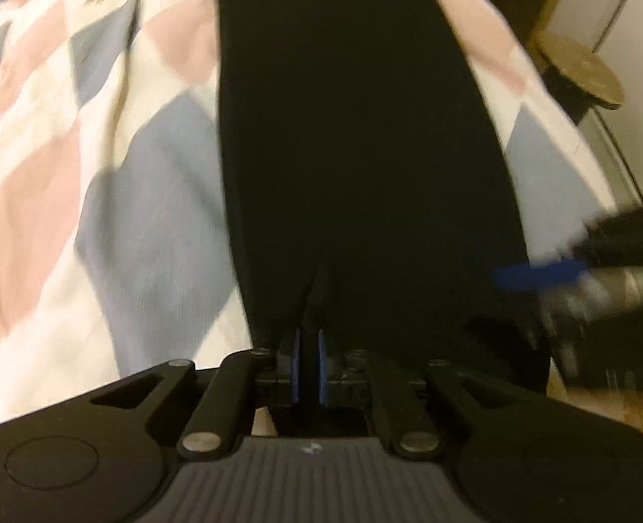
What's the camera's distance to the spot at pixel [406, 309] in cm?
Answer: 17.6 cm.
Compare the spot at pixel [233, 333] with the spot at pixel [396, 112]: which one is closer to the camera?
Answer: The spot at pixel [233, 333].
Distance, the spot at pixel [396, 112] to the spot at pixel [393, 127] in cm?
Answer: 1.5 cm.
Estimate how far from the lens the spot at pixel [332, 273] is. Report lengths in cm.
Answer: 17.9 cm.
Tell me how far it is between the spot at pixel [233, 333] and the spot at pixel [559, 168]. Report lengths in cm.
Answer: 24.8 cm.
Identify whichever of the spot at pixel [360, 206] and the spot at pixel [559, 168] lies farther from the camera.
Answer: The spot at pixel [559, 168].
